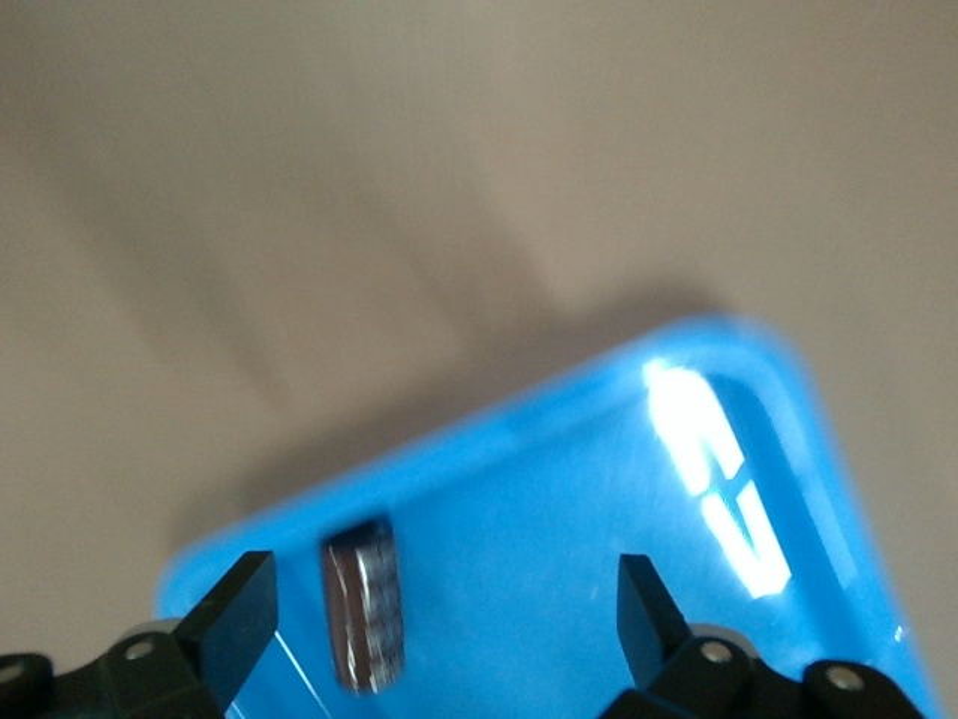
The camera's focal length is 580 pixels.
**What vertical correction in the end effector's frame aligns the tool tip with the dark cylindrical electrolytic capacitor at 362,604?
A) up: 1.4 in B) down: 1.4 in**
B

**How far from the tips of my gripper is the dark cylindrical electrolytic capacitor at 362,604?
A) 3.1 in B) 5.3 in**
A

